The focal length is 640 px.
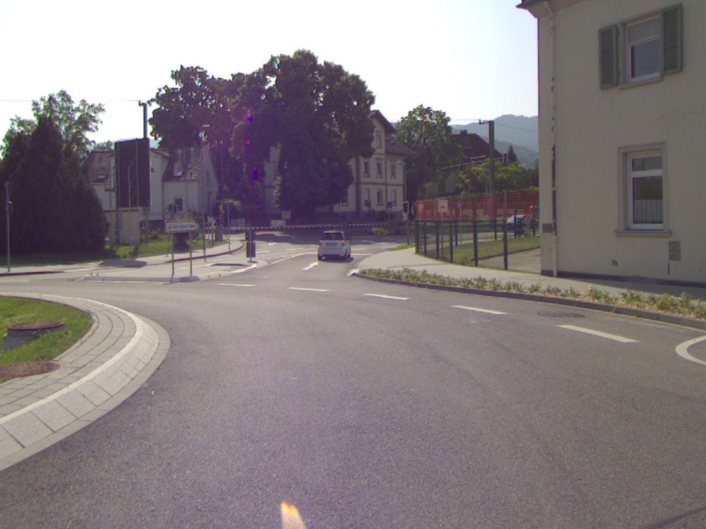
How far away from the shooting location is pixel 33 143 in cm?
3429

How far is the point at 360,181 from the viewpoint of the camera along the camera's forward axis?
8000cm

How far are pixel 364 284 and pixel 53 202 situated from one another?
23.3 meters

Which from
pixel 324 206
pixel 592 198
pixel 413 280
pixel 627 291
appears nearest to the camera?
pixel 627 291

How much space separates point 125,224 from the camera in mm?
41187

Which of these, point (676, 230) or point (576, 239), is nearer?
point (676, 230)

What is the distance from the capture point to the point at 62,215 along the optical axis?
108 feet

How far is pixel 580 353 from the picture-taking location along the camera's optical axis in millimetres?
8003

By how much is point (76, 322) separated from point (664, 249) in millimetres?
15869

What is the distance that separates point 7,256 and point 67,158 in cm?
904

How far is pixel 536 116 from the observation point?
2175 centimetres

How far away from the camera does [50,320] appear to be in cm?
808

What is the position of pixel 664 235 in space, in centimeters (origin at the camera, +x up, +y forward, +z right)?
(81, 1854, 824)

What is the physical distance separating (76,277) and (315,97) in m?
50.1

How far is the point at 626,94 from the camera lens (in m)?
19.2

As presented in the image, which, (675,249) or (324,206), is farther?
(324,206)

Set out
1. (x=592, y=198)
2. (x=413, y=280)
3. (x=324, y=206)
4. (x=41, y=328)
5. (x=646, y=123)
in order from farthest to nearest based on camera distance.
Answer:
(x=324, y=206) → (x=592, y=198) → (x=646, y=123) → (x=413, y=280) → (x=41, y=328)

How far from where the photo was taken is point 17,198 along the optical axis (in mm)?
32232

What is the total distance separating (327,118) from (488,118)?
16.6m

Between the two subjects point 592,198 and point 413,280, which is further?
point 592,198

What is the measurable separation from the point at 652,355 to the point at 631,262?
12.3 metres

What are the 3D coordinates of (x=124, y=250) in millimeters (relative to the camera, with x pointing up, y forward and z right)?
(734, 35573, -13269)

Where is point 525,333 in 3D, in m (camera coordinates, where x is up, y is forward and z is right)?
(-0.91, 9.46, 2.37)
